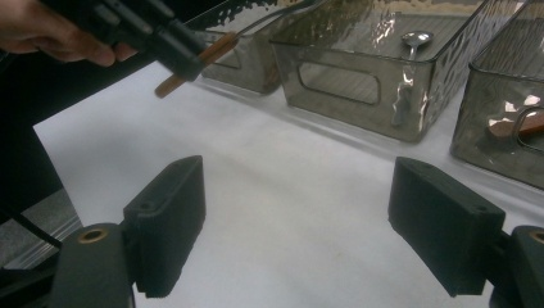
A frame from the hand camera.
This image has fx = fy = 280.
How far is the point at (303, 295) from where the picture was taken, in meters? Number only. 0.172
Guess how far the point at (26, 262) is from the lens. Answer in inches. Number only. 45.0
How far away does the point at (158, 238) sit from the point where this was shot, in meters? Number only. 0.065
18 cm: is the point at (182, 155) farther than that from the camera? yep
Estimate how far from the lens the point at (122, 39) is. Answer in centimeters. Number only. 19.8
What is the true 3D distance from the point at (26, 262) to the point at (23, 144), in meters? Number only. 0.490
